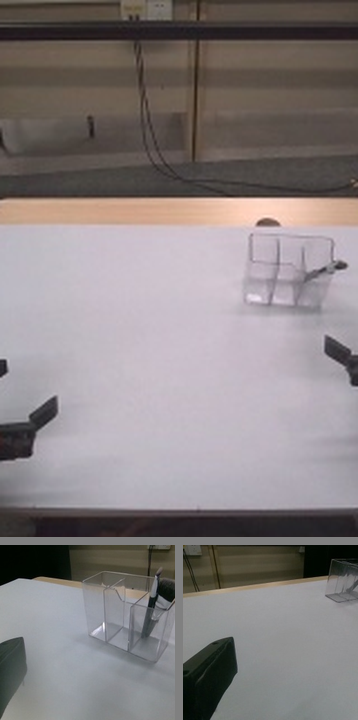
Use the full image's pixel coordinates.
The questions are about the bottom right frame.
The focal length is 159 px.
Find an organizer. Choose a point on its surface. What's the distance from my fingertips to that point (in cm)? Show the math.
Where the fingertips would meet: at (307, 643), depth: about 11.4 cm
Organizer: at (348, 579), depth: about 40.2 cm
Forward = object depth - fingertip depth = 40.2 - 11.4 = 28.8 cm
Right of the fingertips: about 13.0 cm
Down from the fingertips: about -14.3 cm
Distance = sqrt(forward^2 + right^2 + down^2) = sqrt(28.8^2 + 13.0^2 + (-14.3)^2) = 34.7 cm
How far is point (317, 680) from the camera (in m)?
0.208
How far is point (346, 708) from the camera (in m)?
0.180
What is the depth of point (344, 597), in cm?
43.0
